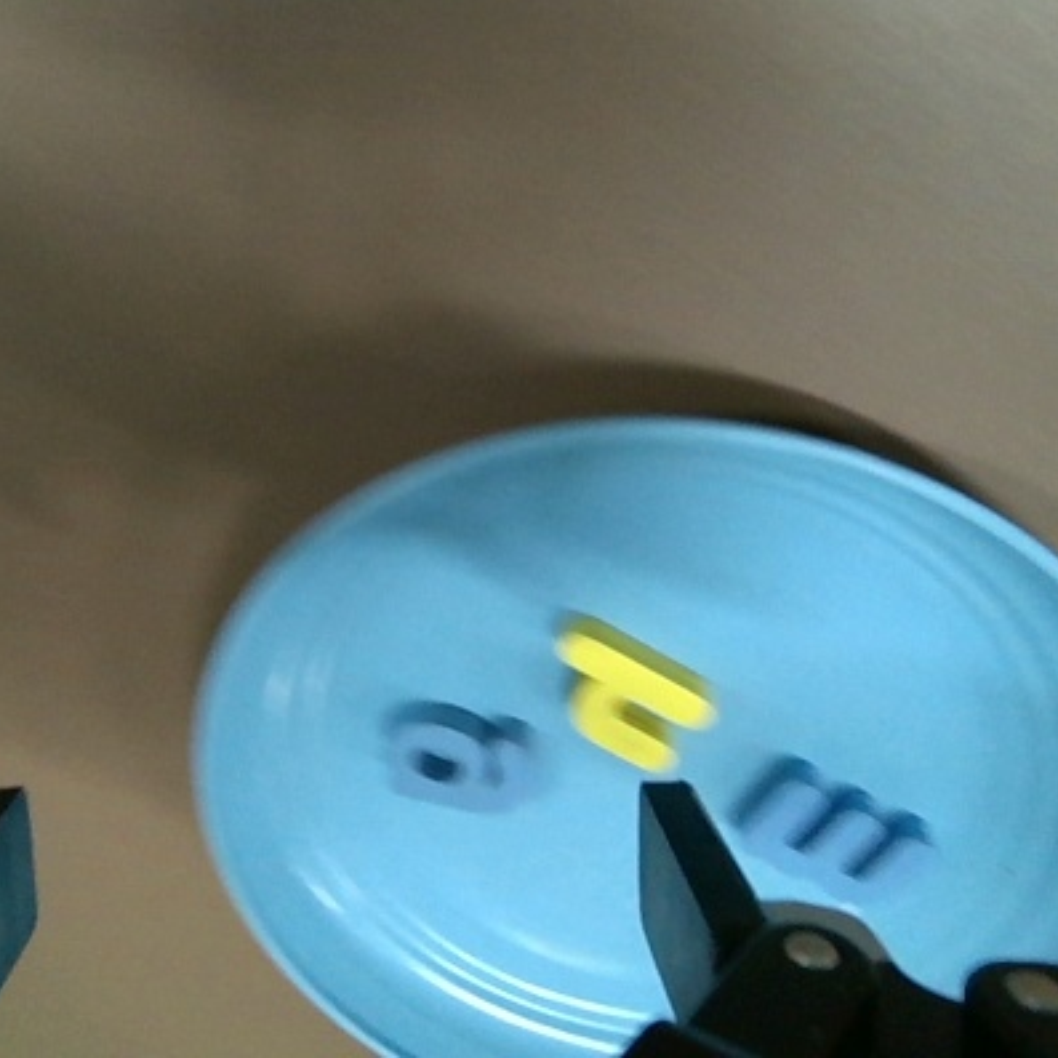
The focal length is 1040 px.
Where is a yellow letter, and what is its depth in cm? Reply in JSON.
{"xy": [627, 694], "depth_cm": 21.1}
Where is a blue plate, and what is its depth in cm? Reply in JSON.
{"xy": [934, 582], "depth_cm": 19.4}
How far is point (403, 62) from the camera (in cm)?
18.2
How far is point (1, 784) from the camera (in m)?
0.28
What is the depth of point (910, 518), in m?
0.19
